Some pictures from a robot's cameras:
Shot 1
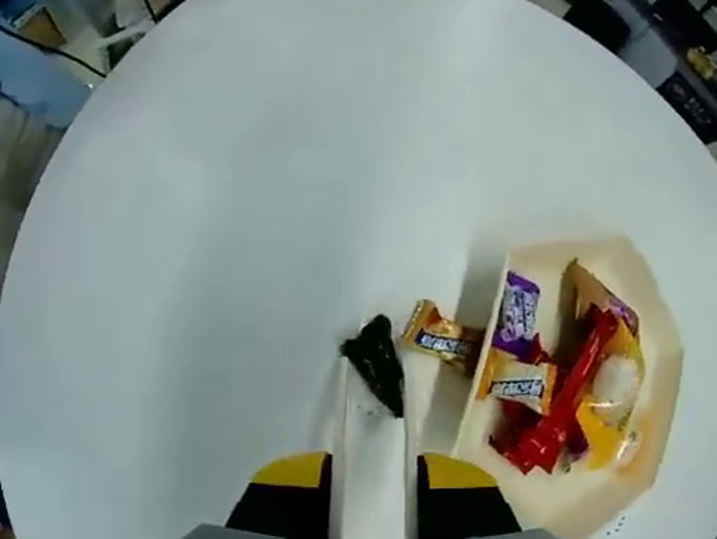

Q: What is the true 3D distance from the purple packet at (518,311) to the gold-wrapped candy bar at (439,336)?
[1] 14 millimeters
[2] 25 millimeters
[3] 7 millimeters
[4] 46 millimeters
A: [4] 46 millimeters
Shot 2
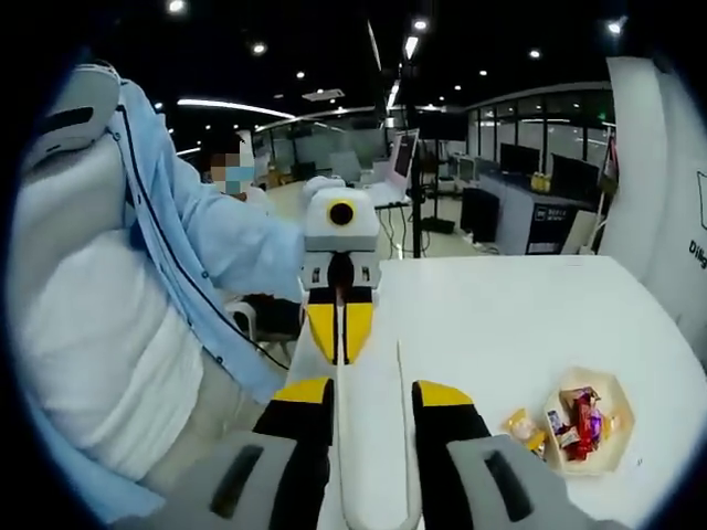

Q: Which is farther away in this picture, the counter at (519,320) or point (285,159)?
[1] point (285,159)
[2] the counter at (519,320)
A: [1] point (285,159)
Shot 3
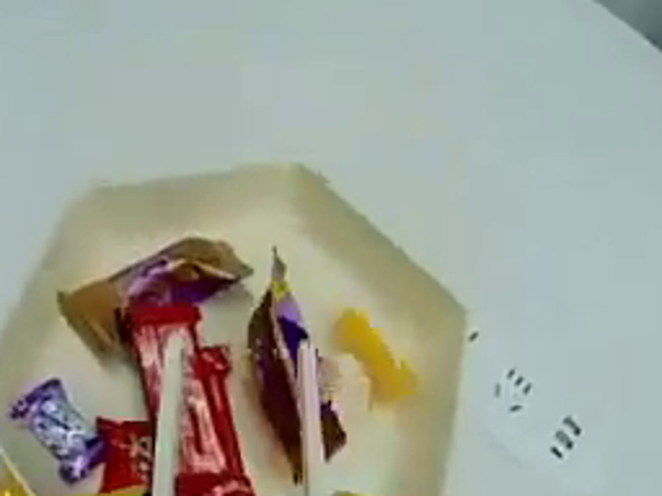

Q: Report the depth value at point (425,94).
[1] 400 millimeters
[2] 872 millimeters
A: [1] 400 millimeters
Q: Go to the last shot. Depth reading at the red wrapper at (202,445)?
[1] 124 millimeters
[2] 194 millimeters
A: [2] 194 millimeters
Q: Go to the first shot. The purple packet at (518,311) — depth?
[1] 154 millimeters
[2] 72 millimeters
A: [1] 154 millimeters
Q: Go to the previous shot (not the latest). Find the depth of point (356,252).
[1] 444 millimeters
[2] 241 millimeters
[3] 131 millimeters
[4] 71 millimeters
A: [2] 241 millimeters
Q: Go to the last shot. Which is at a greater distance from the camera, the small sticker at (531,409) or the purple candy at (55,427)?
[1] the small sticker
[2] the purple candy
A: [1] the small sticker
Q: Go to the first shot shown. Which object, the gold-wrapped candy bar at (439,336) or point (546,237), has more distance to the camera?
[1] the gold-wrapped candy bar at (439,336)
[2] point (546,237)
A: [2] point (546,237)
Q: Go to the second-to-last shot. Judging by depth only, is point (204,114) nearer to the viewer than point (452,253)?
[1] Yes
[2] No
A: [2] No
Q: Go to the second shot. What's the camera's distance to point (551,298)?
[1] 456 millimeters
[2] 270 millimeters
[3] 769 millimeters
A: [1] 456 millimeters
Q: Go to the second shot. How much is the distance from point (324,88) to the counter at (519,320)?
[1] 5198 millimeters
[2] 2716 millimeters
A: [1] 5198 millimeters
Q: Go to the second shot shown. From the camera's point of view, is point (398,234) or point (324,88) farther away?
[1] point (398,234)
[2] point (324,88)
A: [2] point (324,88)
